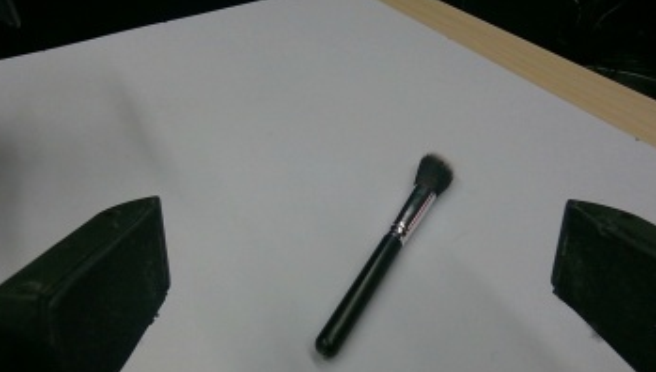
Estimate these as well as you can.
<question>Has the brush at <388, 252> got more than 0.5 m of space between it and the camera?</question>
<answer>No.</answer>
